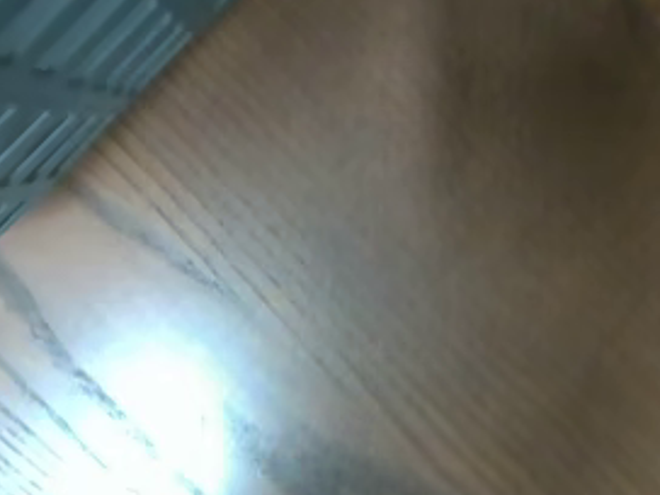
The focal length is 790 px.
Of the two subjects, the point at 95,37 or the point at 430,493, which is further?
the point at 430,493

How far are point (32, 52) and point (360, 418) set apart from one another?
0.626ft

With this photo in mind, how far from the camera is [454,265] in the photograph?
0.304 m

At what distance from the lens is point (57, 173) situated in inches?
11.27

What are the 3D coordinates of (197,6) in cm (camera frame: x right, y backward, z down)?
(-3.8, -23.9, -7.0)

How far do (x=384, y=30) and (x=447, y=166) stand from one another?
0.181 ft

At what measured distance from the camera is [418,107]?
0.986 ft

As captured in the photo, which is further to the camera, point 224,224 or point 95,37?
point 224,224

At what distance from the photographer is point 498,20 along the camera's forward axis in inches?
11.73

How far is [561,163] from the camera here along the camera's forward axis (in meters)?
0.301

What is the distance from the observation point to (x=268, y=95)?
30.1cm

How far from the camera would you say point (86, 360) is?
309 millimetres

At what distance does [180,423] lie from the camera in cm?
31.0

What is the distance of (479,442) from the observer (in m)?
0.308

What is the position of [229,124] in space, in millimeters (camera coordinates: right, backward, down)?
(-37, -302, -45)

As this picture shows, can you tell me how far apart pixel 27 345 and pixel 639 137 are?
24.8 centimetres

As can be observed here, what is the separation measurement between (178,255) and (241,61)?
7.6 centimetres

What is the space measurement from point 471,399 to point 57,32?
20.7 cm

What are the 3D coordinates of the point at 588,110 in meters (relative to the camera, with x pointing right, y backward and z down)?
(0.099, -0.299, -0.052)

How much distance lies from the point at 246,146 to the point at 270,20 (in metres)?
0.047
